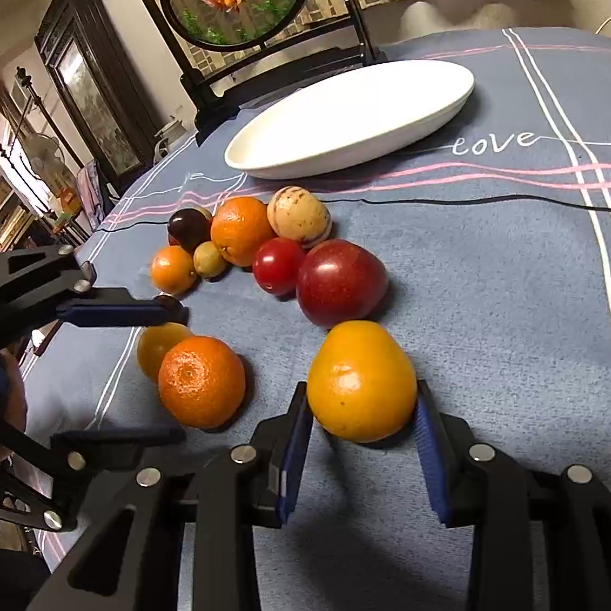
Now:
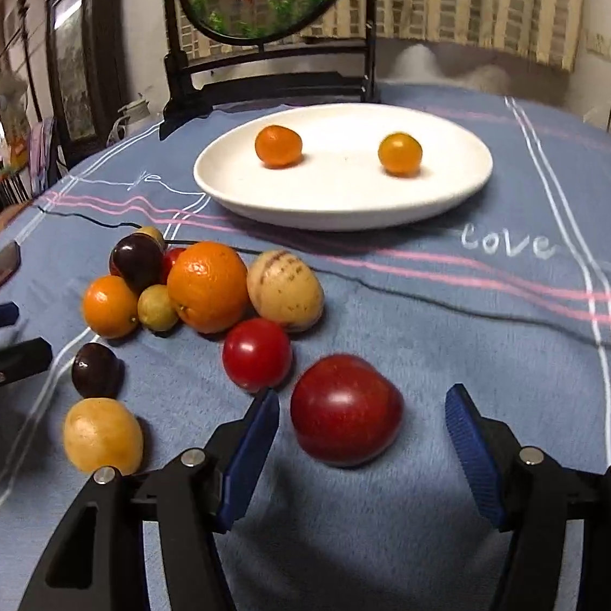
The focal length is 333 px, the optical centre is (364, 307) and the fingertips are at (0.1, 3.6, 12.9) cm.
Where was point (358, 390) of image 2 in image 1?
[341, 260]
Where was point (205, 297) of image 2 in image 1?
[236, 235]
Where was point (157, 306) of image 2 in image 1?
[206, 256]
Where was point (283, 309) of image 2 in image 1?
[294, 227]
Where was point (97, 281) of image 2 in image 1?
[159, 253]
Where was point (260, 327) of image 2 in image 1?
[278, 243]
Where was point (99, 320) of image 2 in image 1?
[165, 280]
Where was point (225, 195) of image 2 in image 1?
[249, 165]
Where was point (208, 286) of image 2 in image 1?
[238, 225]
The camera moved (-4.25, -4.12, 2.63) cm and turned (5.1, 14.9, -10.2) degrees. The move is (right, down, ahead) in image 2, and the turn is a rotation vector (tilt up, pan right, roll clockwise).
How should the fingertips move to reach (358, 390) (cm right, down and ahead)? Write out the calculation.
Match in image 1: (341, 260)
Lens distortion: small
Corrected for the turn = (341, 260) rotated by (-5.1, -14.9, 10.2) degrees = (258, 277)
Disparity in y = 277 - 390 = -113 px
Pixels from centre = 277 - 307 = -30 px
Depth = (focal length * move down - pixels from centre * move ahead) / disparity = (333 * (-4.12) - (-30) * 2.63) / (-113) = (-1371.96 - (-78.9)) / (-113) = -1293.06 / (-113) = 11.4 cm
Right of the camera = (x - centre x) * depth / focal length = (358 - 364) * 11.4 / 333 = -0.2 cm
Down from the camera = (y - centre y) * depth / focal length = (390 - 307) * 11.4 / 333 = 2.8 cm
From the fingertips = (right, down, depth) - fingertips = (-0.2, 2.8, 11.4) - (0.1, 3.6, 12.9) = (-0.3, -0.8, -1.5) cm
Is that point where the fingertips would close? maybe
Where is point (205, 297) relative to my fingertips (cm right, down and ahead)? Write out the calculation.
Match in image 1: (236, 235)
Lens distortion: too large to triangulate
Depth ~ 14.2 cm
Right of the camera ~ -7.4 cm
Down from the camera ~ -0.4 cm
From the fingertips = (right, down, depth) - fingertips = (-7.4, -0.4, 14.2) - (0.1, 3.6, 12.9) = (-7.5, -4.0, 1.3) cm
Is that point where the fingertips would close? no
